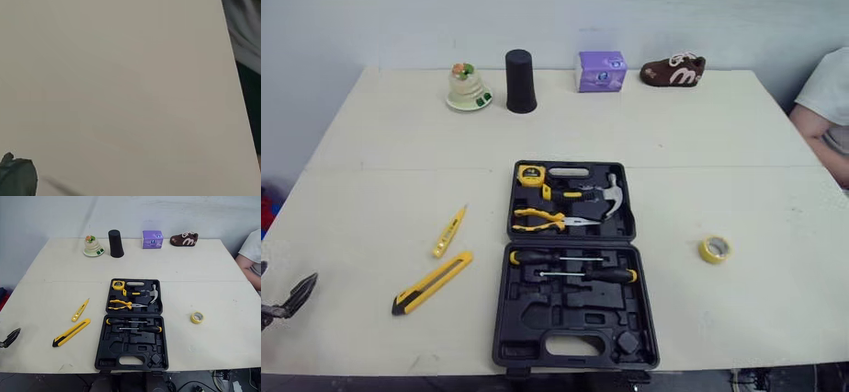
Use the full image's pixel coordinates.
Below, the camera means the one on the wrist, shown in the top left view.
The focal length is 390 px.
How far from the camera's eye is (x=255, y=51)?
624mm

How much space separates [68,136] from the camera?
16.3 centimetres

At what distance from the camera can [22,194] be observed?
0.304 feet

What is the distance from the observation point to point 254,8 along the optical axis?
0.59 meters

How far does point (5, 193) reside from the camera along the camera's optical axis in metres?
0.08

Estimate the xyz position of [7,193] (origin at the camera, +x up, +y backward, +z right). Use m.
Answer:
(-0.020, -0.081, -0.026)

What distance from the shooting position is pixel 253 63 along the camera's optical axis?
630mm

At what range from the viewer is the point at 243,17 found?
601 millimetres

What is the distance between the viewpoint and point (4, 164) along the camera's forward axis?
0.288 ft

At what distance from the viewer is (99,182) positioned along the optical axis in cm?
15.8
